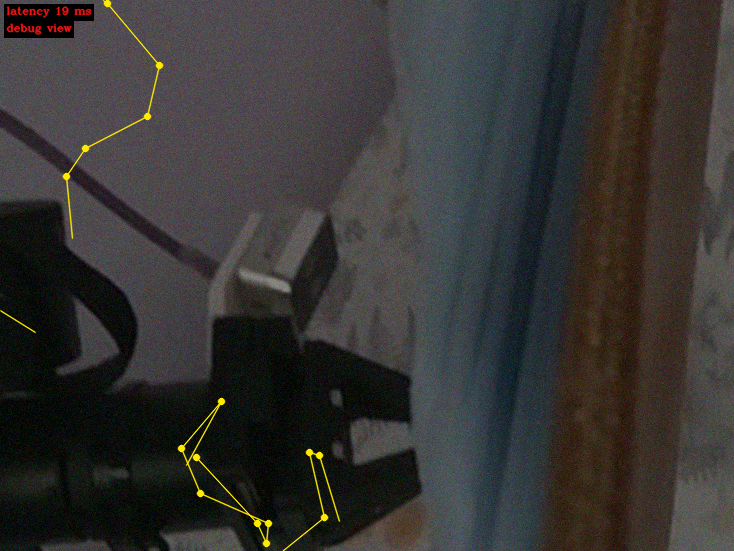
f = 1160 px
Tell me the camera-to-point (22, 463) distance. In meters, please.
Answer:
0.430
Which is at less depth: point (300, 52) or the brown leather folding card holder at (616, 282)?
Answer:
brown leather folding card holder at (616, 282)
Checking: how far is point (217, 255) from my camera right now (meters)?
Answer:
0.846
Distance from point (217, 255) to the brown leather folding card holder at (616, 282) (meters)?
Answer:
0.784
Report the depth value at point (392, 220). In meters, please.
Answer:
0.771
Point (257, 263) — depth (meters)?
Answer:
0.466
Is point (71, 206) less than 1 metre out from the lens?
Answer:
yes
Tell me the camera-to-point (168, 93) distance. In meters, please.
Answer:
0.816
